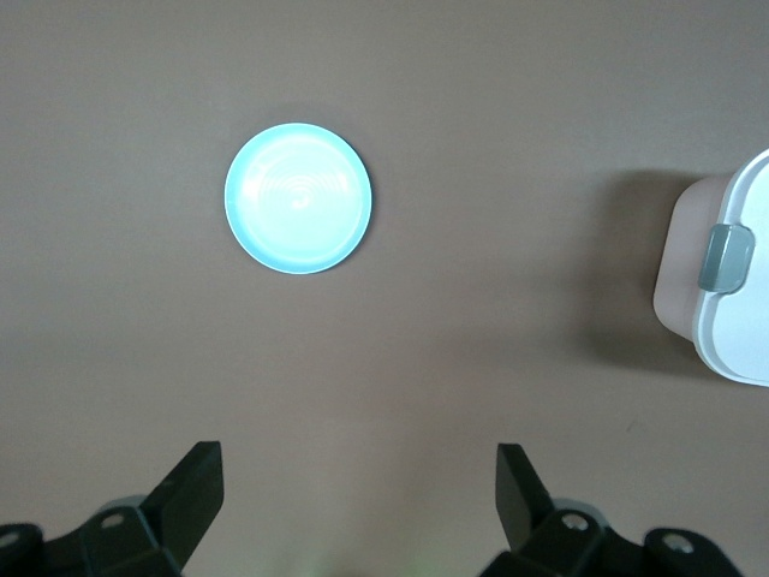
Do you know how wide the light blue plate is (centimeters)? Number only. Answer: 18.3
